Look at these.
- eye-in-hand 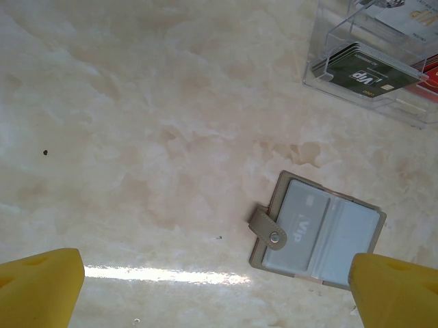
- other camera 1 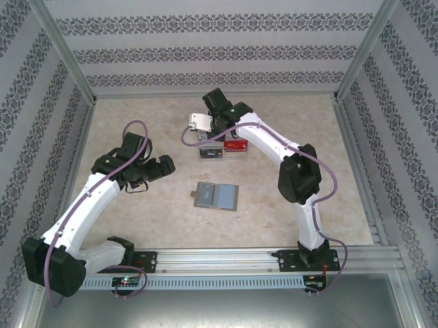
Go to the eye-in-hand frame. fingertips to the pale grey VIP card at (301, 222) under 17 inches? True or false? true
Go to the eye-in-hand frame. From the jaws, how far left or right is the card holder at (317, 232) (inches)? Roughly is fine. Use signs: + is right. 4
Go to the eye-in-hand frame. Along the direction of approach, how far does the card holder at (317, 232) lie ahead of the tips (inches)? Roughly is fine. 6
